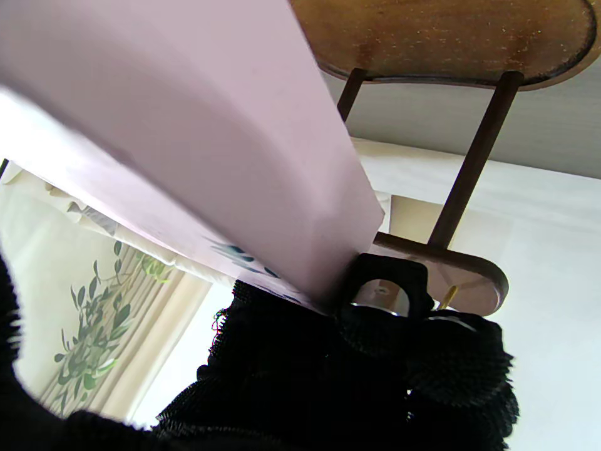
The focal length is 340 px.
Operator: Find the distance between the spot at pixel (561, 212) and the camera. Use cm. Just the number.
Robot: 41.1
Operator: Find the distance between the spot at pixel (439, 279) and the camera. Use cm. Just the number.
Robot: 26.2
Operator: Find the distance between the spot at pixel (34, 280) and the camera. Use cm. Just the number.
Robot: 76.4
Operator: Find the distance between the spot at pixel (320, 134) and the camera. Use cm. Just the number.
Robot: 8.6
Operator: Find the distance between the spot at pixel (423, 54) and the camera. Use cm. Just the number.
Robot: 29.9
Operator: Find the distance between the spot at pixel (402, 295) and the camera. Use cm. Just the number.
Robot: 10.0
